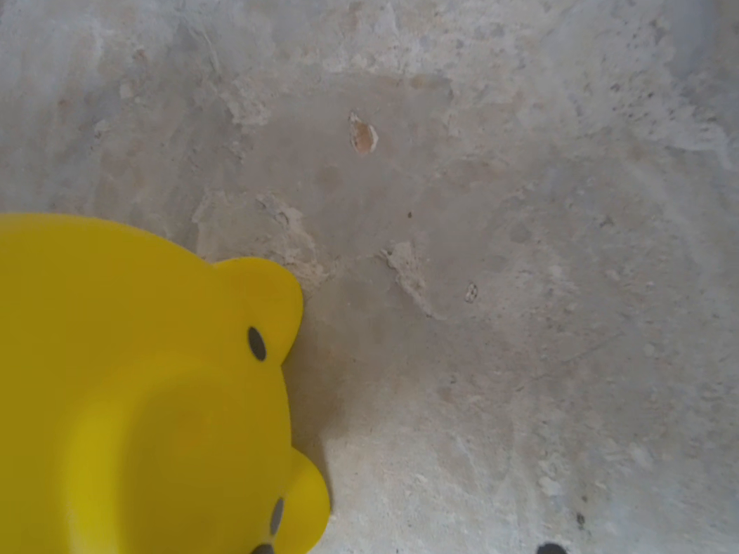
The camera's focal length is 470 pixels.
distance from camera to point (301,338)?
Answer: 15.2 cm
Depth-wise, how much farther is point (364,407) than point (601,260)?
Answer: 2.3 cm
What distance separates point (114,201) from the camera?
Answer: 18.5 cm
How far into the scene is point (360,77), counting from the camera?
Answer: 14.8 cm
Check whether the distance from the camera to point (411,182) is below 9.6 cm. Yes or no?
Answer: No
Give an estimate of the distance between point (411,182) and point (601,260).
Answer: 5.7 cm
Estimate the distance from the camera to point (461,399).
Answer: 13.3 cm
What's the 3D distance point (364,407) to point (360,77)?
Answer: 9.4 cm
